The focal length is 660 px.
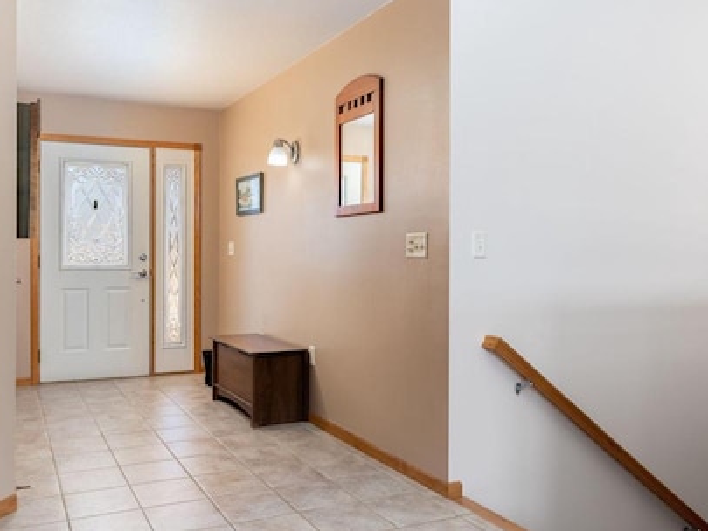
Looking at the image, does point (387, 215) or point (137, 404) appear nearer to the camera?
point (387, 215)

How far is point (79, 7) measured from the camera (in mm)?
3342

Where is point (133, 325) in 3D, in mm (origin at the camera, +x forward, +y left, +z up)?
(5578, 1911, -523)

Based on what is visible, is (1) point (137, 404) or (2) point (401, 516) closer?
(2) point (401, 516)

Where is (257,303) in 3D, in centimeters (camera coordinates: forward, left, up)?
(512, 76, -29)

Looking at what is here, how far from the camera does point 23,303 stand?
5198 millimetres

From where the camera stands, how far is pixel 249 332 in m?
5.22

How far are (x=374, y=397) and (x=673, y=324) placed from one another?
5.48 ft

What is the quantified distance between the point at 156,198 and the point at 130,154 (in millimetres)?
435

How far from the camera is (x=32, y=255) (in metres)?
5.21

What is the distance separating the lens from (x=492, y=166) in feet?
10.3

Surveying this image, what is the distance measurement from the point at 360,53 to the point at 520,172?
45.4 inches

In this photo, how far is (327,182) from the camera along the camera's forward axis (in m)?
4.08

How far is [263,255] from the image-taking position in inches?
198

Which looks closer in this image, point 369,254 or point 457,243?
point 457,243

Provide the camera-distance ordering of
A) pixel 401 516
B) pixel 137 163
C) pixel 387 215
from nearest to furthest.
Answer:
pixel 401 516 → pixel 387 215 → pixel 137 163

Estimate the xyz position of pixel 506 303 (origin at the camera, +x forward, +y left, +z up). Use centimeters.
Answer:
(322, -71, -18)

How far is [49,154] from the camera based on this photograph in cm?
526

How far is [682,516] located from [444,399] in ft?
5.30

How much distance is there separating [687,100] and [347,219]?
1.95m

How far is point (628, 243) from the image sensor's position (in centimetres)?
359

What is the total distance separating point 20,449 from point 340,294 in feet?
6.56

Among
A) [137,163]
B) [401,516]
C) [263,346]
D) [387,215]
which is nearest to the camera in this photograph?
[401,516]
